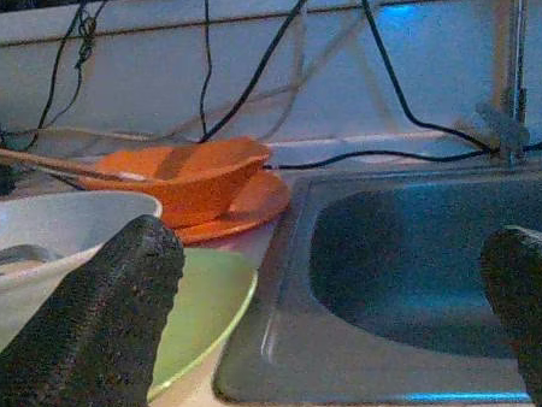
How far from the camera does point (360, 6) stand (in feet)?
1.844

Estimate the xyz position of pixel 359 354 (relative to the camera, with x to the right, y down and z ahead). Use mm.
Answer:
(44, 76, 241)

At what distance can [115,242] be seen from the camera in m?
0.087

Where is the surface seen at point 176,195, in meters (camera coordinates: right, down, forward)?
(-0.081, -0.006, 0.416)

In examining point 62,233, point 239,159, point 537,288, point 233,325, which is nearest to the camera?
point 537,288

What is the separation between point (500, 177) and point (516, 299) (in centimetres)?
49.6

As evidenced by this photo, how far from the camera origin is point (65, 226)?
320 millimetres

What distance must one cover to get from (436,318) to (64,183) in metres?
0.510

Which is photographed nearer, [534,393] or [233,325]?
[534,393]

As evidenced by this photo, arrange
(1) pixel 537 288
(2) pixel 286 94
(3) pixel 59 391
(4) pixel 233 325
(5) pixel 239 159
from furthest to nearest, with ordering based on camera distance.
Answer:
(2) pixel 286 94 → (5) pixel 239 159 → (4) pixel 233 325 → (1) pixel 537 288 → (3) pixel 59 391

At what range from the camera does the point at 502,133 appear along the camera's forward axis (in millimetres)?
530

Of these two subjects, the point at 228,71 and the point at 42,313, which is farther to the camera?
the point at 228,71

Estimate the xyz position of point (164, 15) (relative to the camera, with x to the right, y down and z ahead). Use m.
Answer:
(-0.131, -0.231, 0.601)

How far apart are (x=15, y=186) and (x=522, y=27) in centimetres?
66.6

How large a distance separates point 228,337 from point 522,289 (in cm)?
20.0

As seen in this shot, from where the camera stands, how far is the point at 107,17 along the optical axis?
0.615 m

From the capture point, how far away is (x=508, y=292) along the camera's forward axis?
9.0 centimetres

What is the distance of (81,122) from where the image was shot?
0.674 m

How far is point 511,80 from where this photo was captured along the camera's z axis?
539 mm

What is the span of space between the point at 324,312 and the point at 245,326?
4.9cm

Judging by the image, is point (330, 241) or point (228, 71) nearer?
point (330, 241)

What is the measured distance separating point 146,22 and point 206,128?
0.148 meters

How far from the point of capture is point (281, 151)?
643 millimetres
